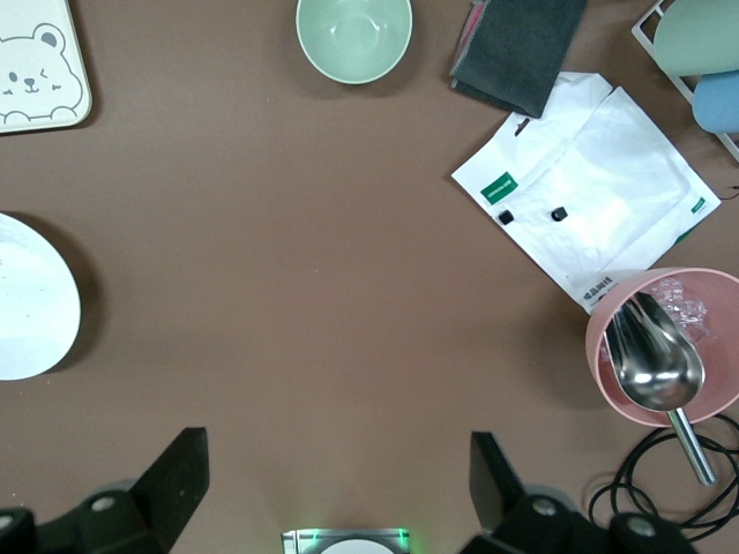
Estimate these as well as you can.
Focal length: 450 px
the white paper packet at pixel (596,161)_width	0.209 m.
